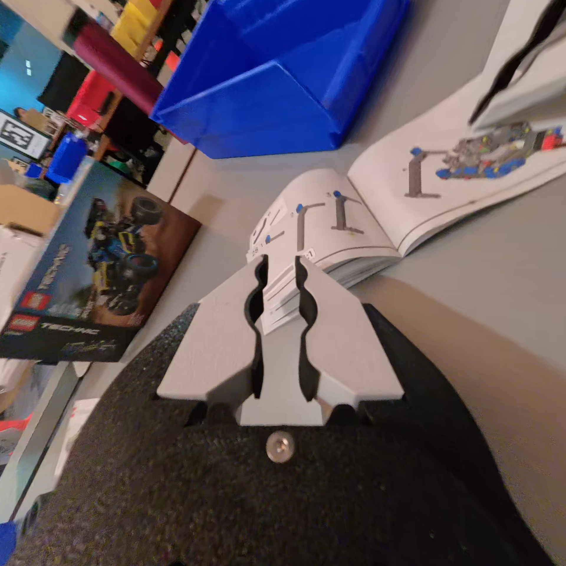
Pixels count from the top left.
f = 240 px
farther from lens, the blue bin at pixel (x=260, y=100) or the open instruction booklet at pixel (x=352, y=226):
The blue bin
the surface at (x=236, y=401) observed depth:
7.1 cm
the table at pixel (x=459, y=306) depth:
14.7 cm
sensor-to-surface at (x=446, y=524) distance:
4.0 cm
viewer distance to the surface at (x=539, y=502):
10.7 cm
